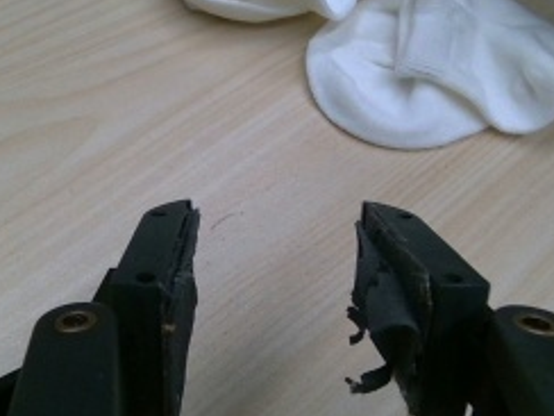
Estimate the distance between the camera and point x=60, y=39.
Answer:
Around 187 mm
Let me check the distance from point x=434, y=64 to point x=37, y=51.
Answer:
Around 149 mm
Please verify whether the lens is less than 90 mm from point x=309, y=167.
Answer:
No
I'd like to know how much farther point x=7, y=69 is than point x=212, y=398 from where the camera is.
Answer:
Around 51 mm
